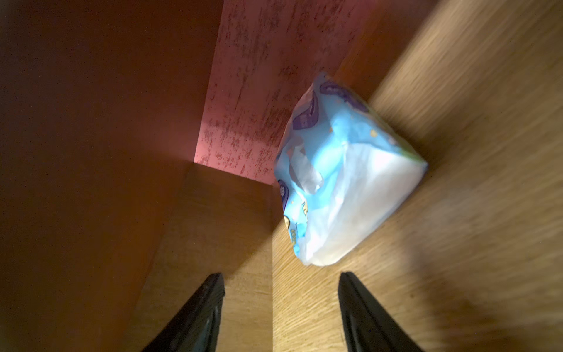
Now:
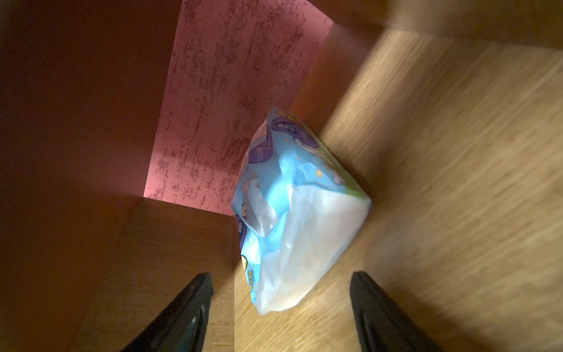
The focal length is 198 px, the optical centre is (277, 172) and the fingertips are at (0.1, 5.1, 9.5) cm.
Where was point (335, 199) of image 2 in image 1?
[389, 160]
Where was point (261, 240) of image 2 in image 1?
[308, 198]
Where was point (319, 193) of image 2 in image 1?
[373, 152]
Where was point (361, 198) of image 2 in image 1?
[417, 161]
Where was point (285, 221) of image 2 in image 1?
[336, 179]
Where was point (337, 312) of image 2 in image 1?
[379, 270]
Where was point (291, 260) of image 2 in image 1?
[339, 216]
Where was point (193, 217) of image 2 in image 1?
[235, 183]
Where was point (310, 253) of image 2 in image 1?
[357, 213]
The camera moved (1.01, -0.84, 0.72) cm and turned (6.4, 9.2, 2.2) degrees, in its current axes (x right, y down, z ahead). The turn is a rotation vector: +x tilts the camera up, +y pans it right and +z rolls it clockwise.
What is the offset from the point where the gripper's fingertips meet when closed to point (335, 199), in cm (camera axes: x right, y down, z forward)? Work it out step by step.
Same point in image 1: (389, 160)
Lens distortion: small, but non-square pixels can throw off triangulation
Estimated depth ~ 9.4 cm
Right of the camera = (x - centre x) * depth / focal length = (335 - 277) * 9.4 / 198 = 2.8 cm
Down from the camera = (y - centre y) * depth / focal length = (199 - 172) * 9.4 / 198 = 1.3 cm
From the fingertips = (right, down, depth) - fingertips = (2.8, 1.3, 9.4) - (0.1, 5.1, 9.5) = (2.7, -3.8, -0.1) cm
Would closing now pinch that exact spot? no
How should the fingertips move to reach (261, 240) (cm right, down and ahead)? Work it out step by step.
Same point in image 1: (308, 198)
Lens distortion: small, but non-square pixels can throw off triangulation
Estimated depth ~ 11.9 cm
Right of the camera ~ -1.0 cm
Down from the camera ~ 3.8 cm
From the fingertips = (right, down, depth) - fingertips = (-1.0, 3.8, 11.9) - (0.1, 5.1, 9.5) = (-1.1, -1.3, 2.4) cm
Would closing now pinch that exact spot? no
